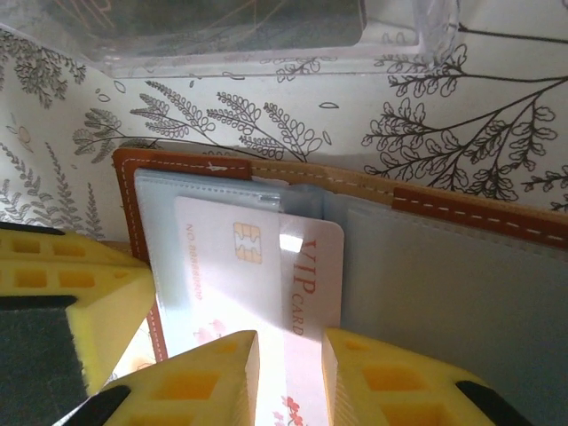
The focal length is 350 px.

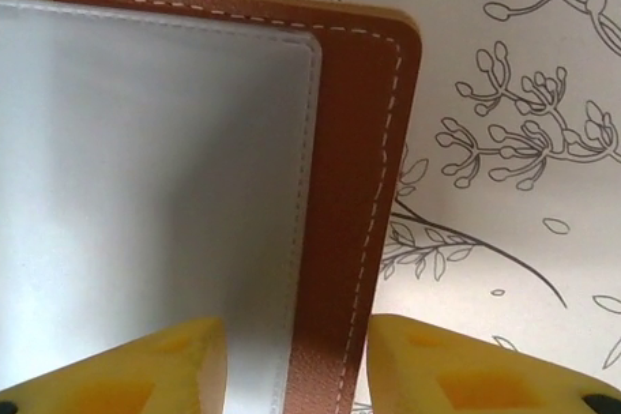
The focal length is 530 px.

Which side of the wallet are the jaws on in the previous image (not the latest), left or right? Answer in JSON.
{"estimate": "left"}
